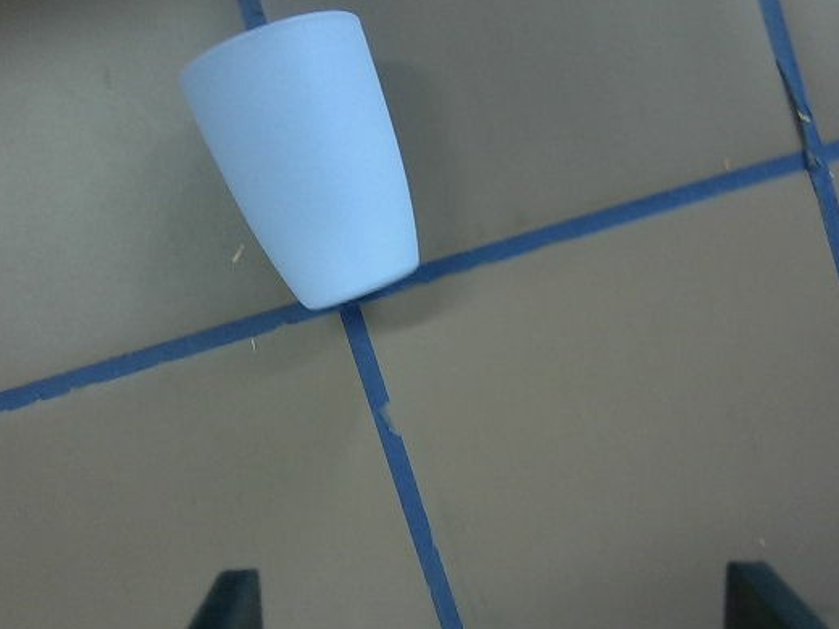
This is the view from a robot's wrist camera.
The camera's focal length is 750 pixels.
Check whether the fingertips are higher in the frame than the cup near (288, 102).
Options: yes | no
no
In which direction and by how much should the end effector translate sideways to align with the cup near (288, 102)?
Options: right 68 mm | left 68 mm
left 68 mm
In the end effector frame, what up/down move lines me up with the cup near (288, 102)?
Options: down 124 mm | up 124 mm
up 124 mm
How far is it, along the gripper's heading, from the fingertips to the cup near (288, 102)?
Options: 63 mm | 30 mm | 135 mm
135 mm
